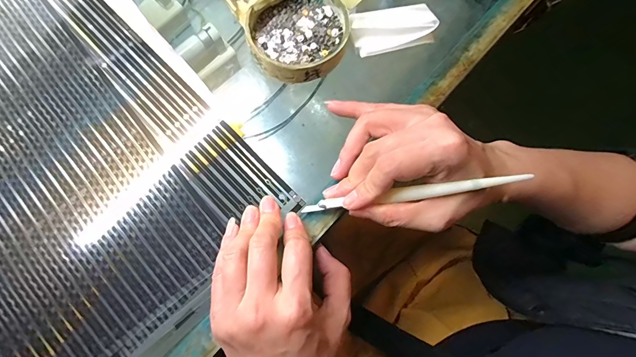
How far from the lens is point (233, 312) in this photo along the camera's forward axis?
0.677 ft

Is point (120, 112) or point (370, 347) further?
point (370, 347)

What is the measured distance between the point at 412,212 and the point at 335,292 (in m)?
0.079

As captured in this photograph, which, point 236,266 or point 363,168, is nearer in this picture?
point 236,266

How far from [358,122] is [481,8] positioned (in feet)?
1.253

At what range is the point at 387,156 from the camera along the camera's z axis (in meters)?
0.225

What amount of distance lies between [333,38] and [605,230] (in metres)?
0.279

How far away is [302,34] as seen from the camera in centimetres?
28.9

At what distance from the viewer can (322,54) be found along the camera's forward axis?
0.944ft

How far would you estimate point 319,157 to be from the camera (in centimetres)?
45.0

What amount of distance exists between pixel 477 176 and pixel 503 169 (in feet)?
0.126

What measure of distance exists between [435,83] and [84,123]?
291mm

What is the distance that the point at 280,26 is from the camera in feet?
0.957

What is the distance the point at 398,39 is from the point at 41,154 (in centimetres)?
30.2

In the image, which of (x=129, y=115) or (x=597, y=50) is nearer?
(x=129, y=115)

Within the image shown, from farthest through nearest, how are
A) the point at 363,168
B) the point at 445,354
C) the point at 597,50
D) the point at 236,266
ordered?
the point at 597,50
the point at 445,354
the point at 363,168
the point at 236,266

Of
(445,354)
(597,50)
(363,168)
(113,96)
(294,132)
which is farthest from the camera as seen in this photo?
(597,50)

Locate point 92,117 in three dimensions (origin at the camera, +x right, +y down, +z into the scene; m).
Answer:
(-0.183, -0.050, 0.264)

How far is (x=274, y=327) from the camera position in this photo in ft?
0.661

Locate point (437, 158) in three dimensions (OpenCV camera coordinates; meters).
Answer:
(0.073, -0.012, 0.218)

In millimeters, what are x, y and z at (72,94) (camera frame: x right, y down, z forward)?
(-203, -69, 268)

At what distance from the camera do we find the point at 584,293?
0.263 metres

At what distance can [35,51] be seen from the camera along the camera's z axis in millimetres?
274
